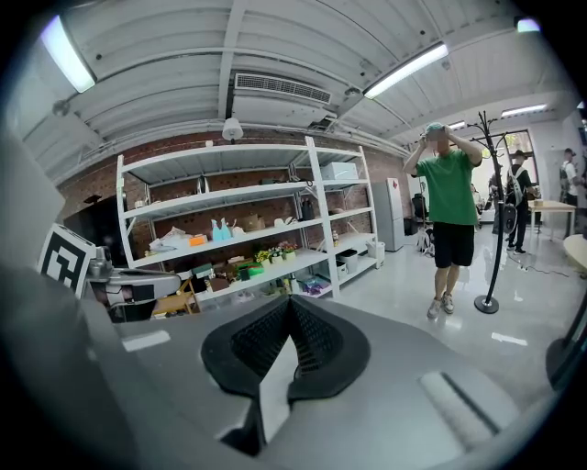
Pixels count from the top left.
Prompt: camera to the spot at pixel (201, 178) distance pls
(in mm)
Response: 1062 mm

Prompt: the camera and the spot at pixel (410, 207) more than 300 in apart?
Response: Nope

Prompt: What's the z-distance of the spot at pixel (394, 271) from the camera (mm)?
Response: 1813 mm

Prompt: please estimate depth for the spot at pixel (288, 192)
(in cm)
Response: 168.2 cm

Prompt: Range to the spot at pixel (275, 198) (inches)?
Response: 75.3 in

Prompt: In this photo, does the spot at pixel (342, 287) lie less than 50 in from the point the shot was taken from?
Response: Nope

